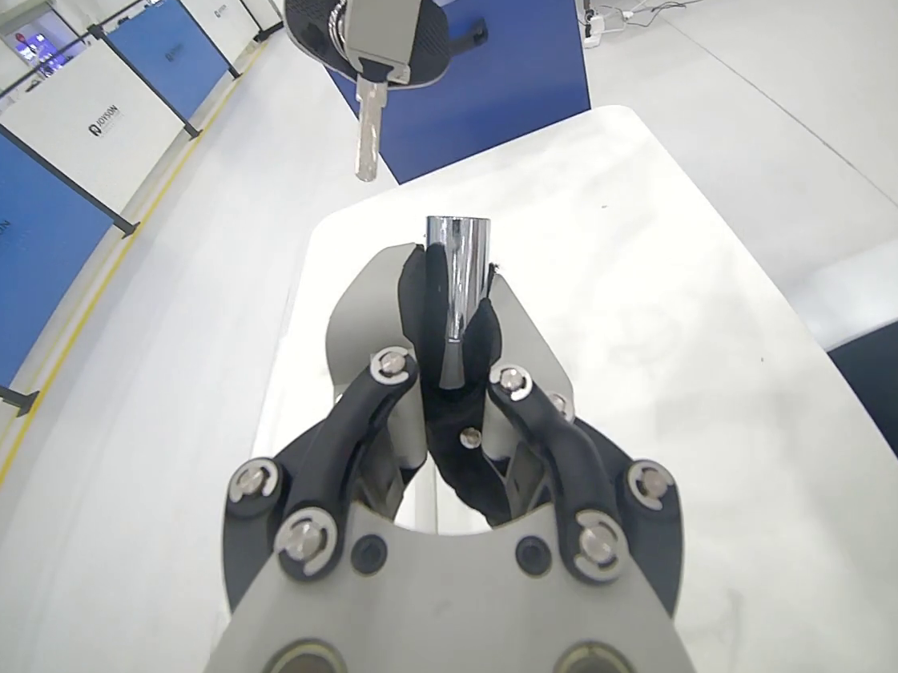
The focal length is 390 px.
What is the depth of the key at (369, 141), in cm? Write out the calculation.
Actual size ~ 3.3 cm
Edge pixels: (369, 182), (371, 83)
Size in the image = sqrt((371 - 369)**2 + (182 - 83)**2) = 99 px
Depth = focal length * actual size / size in the image = 390 * 3.3 / 99 = 13.0 cm
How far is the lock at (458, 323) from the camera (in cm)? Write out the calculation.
Actual size ~ 4.8 cm
Edge pixels: (458, 216), (458, 386)
Size in the image = 386 - 216 = 170 px
Depth = focal length * actual size / size in the image = 390 * 4.8 / 170 = 11.0 cm
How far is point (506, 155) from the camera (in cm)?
64.5
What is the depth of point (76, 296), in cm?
254.4
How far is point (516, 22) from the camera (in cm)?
57.1
